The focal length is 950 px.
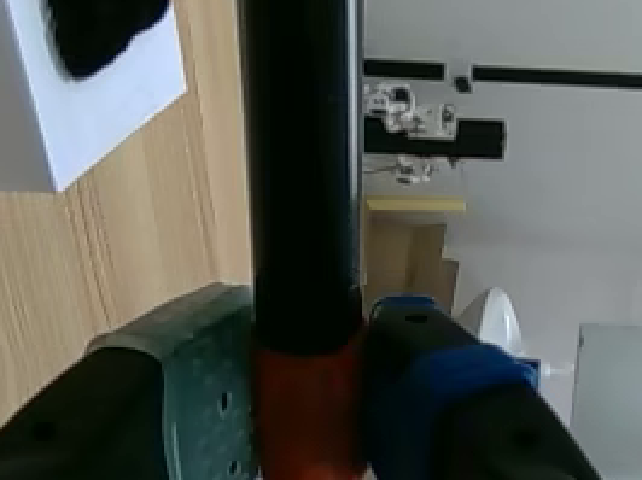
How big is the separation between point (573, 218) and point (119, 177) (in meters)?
1.94

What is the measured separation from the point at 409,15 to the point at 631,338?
1064 mm

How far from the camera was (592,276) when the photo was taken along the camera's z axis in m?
2.48

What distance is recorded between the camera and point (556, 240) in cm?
240.9

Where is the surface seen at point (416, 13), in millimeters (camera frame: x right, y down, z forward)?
(198, -462, 1956)

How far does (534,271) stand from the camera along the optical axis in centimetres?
250.8

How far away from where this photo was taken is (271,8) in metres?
0.10

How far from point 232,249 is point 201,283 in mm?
50

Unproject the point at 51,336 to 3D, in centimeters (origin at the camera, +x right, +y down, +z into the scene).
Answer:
(-12.9, 4.7, 46.7)

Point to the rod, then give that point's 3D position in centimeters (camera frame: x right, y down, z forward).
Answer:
(293, 39), at (-0.3, -2.0, 9.6)

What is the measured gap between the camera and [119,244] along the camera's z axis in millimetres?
522

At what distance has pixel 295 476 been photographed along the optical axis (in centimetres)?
11.4

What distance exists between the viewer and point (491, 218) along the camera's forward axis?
92.64 inches

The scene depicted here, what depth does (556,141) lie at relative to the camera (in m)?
2.12
